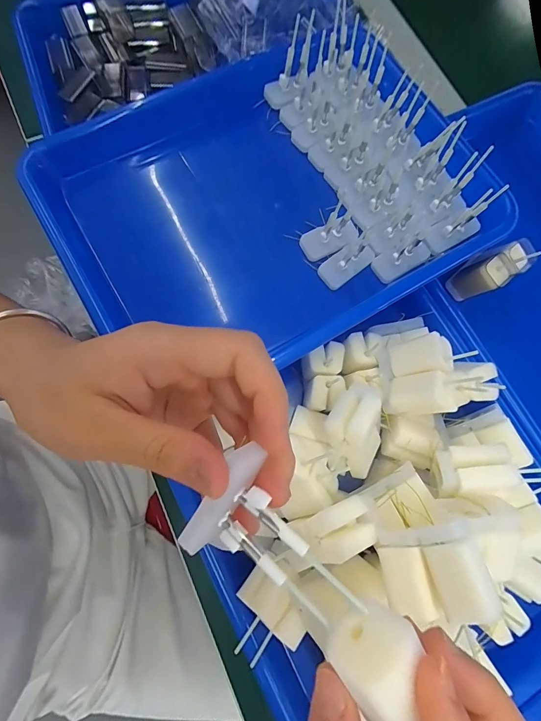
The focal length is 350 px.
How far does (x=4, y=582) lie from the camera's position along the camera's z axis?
0.239m

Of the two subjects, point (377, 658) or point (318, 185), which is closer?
point (377, 658)

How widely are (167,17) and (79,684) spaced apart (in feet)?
2.279

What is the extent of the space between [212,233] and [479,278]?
0.224 meters

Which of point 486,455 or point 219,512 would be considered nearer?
point 219,512

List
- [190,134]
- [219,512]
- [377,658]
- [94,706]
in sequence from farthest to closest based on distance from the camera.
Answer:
[94,706], [190,134], [219,512], [377,658]

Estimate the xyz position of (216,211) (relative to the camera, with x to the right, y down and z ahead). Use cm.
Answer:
(-4.6, -12.7, 30.1)

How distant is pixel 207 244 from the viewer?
29.5cm

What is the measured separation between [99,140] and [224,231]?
12.2cm

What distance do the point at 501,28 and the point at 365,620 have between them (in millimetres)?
1643

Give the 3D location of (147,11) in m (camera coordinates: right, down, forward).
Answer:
(-0.126, -0.360, 0.366)

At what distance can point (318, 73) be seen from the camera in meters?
0.318

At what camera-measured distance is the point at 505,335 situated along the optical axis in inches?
12.26

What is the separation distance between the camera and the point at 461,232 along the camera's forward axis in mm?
297

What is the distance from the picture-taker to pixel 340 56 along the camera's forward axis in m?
0.326

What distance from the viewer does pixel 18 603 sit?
247mm

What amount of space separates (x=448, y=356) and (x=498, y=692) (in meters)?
0.168

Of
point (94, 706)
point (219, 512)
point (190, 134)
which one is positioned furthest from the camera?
point (94, 706)

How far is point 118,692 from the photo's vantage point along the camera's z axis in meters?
0.387

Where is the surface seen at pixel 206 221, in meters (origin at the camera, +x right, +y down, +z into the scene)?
(-0.053, -0.117, 0.298)

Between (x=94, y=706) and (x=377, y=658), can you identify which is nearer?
(x=377, y=658)

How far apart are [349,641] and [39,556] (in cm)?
28.5

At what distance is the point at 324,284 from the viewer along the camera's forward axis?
0.935 feet
